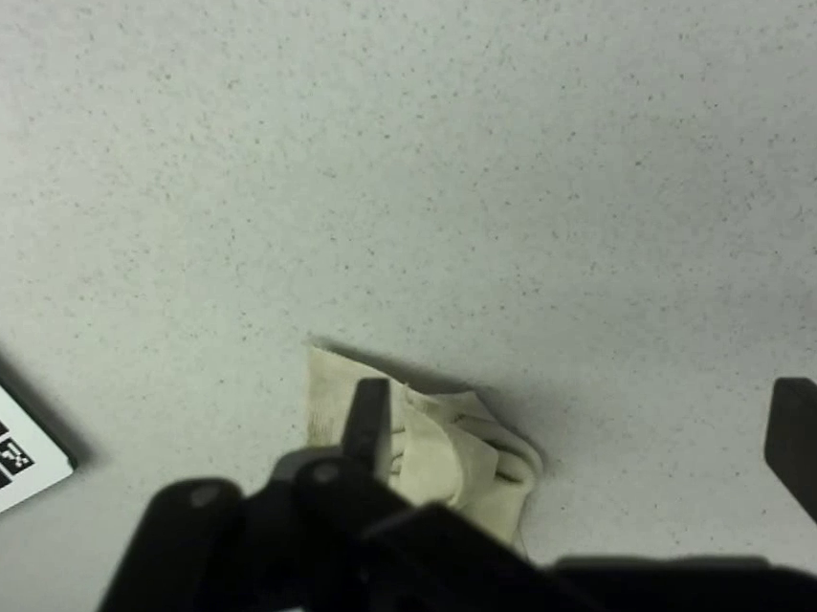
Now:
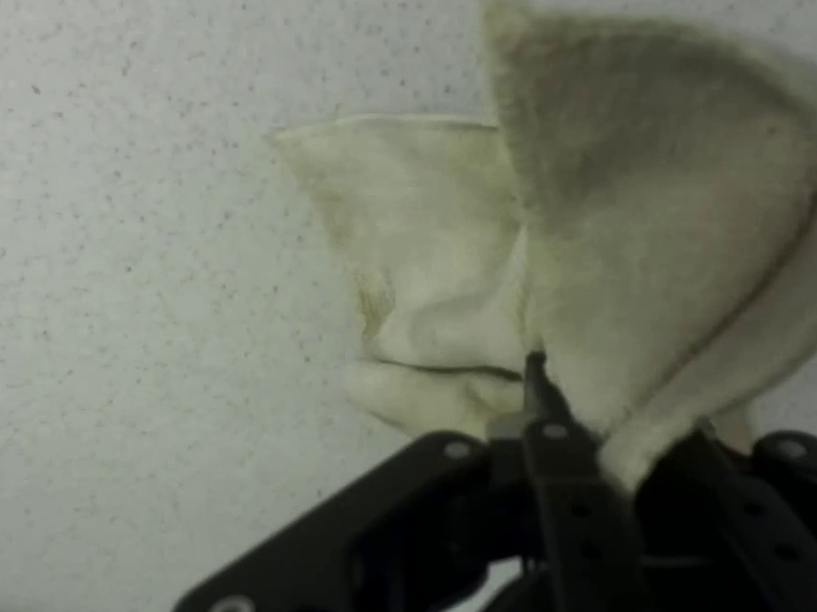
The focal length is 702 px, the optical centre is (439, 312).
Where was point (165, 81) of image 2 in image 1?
[590, 407]
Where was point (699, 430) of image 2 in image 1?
on the gripper
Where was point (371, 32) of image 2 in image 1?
[710, 366]
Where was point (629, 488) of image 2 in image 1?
on the gripper
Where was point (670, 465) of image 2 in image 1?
on the gripper
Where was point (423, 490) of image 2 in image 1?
on the gripper
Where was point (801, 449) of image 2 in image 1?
on the gripper
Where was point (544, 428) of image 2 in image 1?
on the gripper
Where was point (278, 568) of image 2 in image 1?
on the gripper
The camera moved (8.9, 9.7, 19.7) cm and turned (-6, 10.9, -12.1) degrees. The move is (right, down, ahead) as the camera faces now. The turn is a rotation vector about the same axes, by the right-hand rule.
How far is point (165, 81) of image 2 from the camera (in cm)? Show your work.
Match in image 1: (590, 407)
Lens distortion: small
Without the rotation = (590, 407) rotated by (6, -10.9, 12.1) degrees = (439, 347)
Parallax in x = 439 - 165 = 274 px
Pixels from centre = 439 - 439 = 0 px
Depth = (focal length · move right - pixels from centre · move ahead) / parallax = (702 · 8.9 - 0 · 19.7) / 274 = (6247.8 - 0) / 274 = 6247.8 / 274 = 22.8 cm
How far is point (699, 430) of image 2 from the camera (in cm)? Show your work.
Match in image 1: it moves with the camera, so can't triangulate
Depth ≈ 12.7 cm
